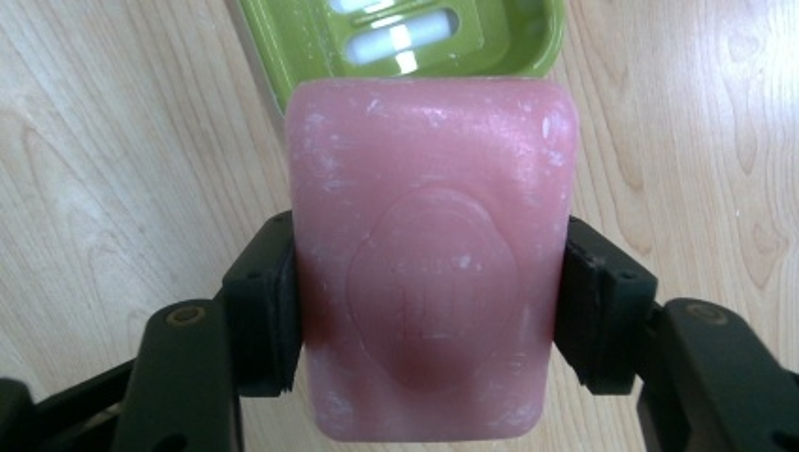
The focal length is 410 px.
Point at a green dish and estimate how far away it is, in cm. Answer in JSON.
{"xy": [504, 42], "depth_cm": 14.1}
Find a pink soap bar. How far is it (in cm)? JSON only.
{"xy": [434, 159], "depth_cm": 6.2}
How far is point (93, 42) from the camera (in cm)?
13.8
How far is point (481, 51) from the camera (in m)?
0.144
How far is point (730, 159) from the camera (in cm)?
18.7
